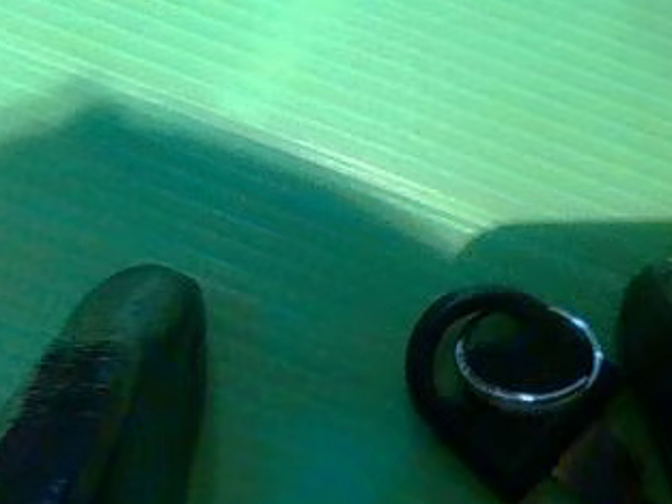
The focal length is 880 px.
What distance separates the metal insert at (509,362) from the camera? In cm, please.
The z-distance from the camera to the metal insert at (509,362) is 10.1 cm.
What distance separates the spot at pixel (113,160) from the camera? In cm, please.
The z-distance from the camera to the spot at pixel (113,160) is 11.4 cm.
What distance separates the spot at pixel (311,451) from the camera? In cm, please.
The z-distance from the camera to the spot at pixel (311,451) is 10.0 cm.
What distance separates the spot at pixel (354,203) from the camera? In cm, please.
The z-distance from the camera to the spot at pixel (354,203) is 11.0 cm.
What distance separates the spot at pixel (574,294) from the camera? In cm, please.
The z-distance from the camera to the spot at pixel (574,294) is 10.5 cm.
